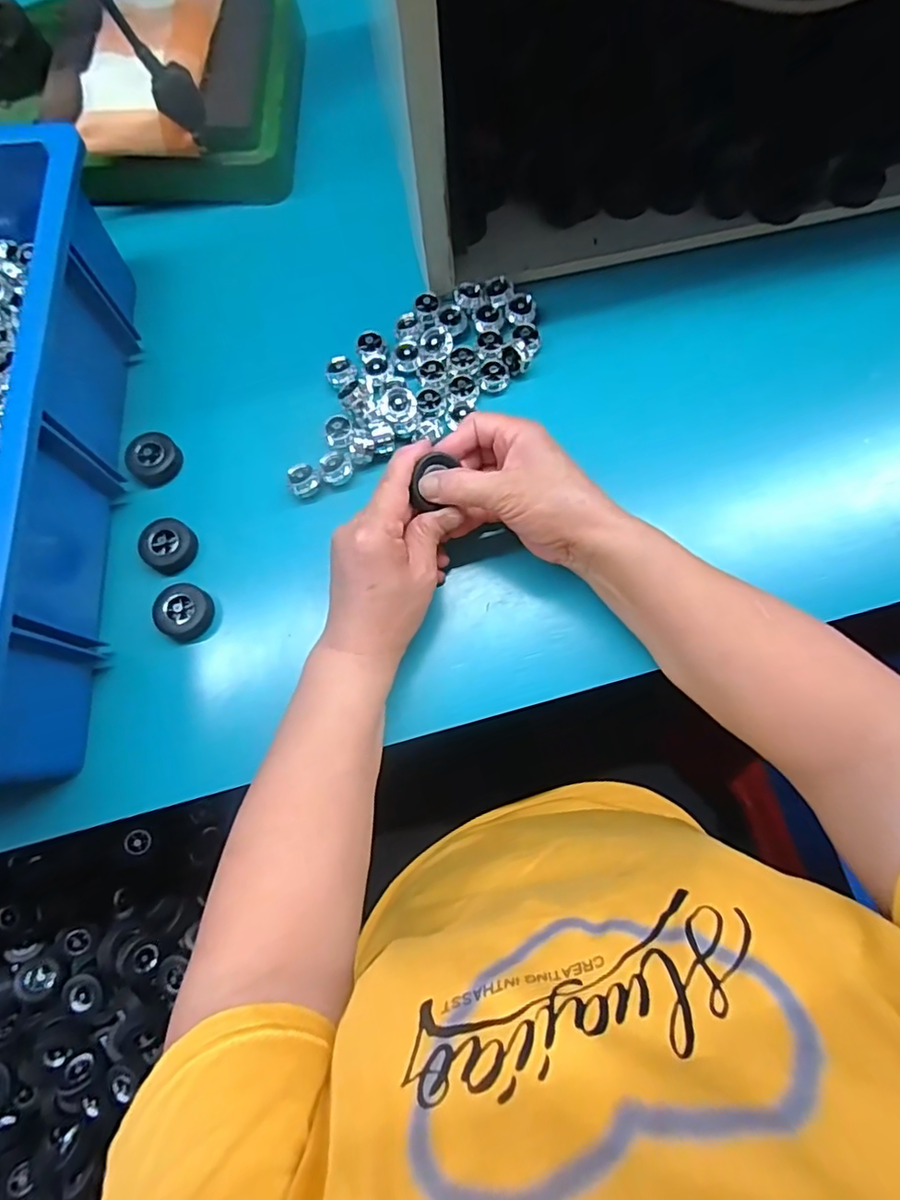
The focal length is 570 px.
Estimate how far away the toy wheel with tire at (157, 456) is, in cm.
42.2
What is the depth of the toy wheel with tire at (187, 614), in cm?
38.8
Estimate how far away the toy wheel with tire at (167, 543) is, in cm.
40.5
